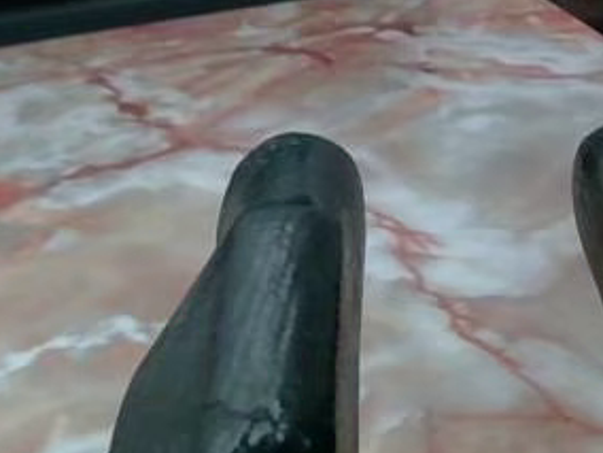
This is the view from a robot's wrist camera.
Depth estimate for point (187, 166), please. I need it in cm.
approx. 48.4 centimetres
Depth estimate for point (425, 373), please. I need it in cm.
approx. 28.8 centimetres
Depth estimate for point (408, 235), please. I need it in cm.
approx. 37.3 centimetres
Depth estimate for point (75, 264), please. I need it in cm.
approx. 40.2 centimetres
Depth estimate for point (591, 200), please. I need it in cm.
approx. 9.8 centimetres
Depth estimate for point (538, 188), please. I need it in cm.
approx. 39.2 centimetres
